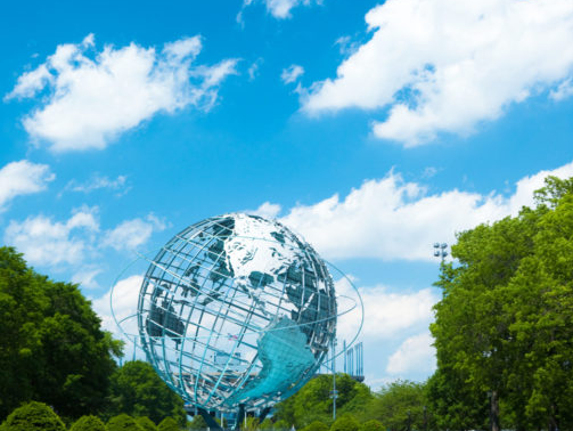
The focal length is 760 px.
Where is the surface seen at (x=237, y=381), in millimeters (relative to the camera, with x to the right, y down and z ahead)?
(-2418, 8180, 37089)

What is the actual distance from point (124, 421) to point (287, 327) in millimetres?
8753

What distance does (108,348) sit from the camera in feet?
230

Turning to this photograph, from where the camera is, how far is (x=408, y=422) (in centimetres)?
6788

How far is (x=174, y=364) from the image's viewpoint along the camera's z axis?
125ft

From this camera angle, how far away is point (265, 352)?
36568mm

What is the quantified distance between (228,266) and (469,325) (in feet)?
55.0

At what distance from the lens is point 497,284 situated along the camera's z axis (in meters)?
45.6

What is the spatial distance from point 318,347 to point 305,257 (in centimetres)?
485

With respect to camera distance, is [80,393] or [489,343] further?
[80,393]

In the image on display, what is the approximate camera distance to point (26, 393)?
49.8 metres

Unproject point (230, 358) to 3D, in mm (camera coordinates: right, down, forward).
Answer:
(-2699, 6914, 36367)

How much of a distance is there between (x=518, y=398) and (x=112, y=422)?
84.9ft

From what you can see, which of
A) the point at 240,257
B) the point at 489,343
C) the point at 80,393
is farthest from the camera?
the point at 80,393

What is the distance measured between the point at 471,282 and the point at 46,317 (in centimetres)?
3200

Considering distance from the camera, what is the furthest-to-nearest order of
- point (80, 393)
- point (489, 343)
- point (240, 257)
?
point (80, 393) → point (489, 343) → point (240, 257)

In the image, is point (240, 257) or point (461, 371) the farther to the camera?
point (461, 371)

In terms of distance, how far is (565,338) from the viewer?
39147 millimetres

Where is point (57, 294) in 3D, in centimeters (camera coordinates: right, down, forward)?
(-1850, 640, 6085)

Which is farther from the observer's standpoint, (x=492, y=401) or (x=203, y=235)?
(x=492, y=401)

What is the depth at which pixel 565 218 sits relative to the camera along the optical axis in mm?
34596

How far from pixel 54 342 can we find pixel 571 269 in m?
39.9

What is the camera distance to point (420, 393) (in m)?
72.9
